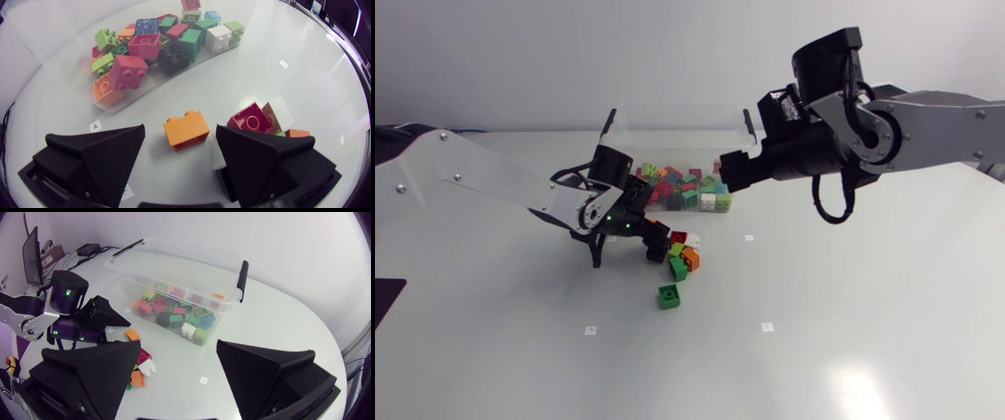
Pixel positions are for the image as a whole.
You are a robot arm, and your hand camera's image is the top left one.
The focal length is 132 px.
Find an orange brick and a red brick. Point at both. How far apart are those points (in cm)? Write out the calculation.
Orange brick: at (185, 129), depth: about 9.6 cm
Red brick: at (250, 118), depth: about 10.5 cm
Gap across the image: about 5.9 cm
Depth gap = 10.5 - 9.6 = 0.9 cm
Total distance = sqrt(gap across the image^2 + depth gap^2) = sqrt(5.9^2 + 0.9^2) = 6.0 cm
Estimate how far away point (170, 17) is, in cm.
9.0
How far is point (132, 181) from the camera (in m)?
0.100
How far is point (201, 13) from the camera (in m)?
0.103
